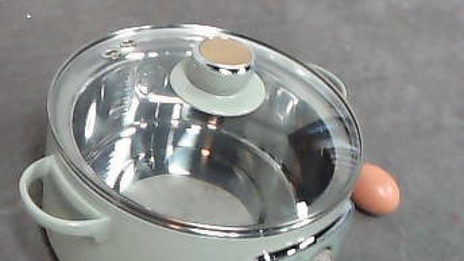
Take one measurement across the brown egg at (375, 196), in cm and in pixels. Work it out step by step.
Actual size ≈ 4.5 cm
Edges: (369, 213), (386, 172)
Size in the image = √((386 − 369)² + (213 − 172)²) = 44 px
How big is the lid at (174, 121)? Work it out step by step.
Actual size ≈ 23.6 cm
Edges: (53, 81), (354, 181)
Size in the image = √((354 − 53)² + (181 − 81)²) = 317 px
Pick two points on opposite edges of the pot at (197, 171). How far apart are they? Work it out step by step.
Actual size ≈ 21.7 cm
Edges: (49, 131), (343, 230)
Size in the image = √((343 − 49)² + (230 − 131)²) = 310 px
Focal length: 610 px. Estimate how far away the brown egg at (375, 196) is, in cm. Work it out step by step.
Depth = focal length × actual size / size in the image = 610 × 4.5 / 44 = 62.4 cm
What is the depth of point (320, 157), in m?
0.507
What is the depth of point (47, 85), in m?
0.682
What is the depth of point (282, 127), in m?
0.550
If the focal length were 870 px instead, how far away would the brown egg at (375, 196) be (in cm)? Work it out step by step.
Depth = focal length × actual size / size in the image = 870 × 4.5 / 44 = 89.0 cm
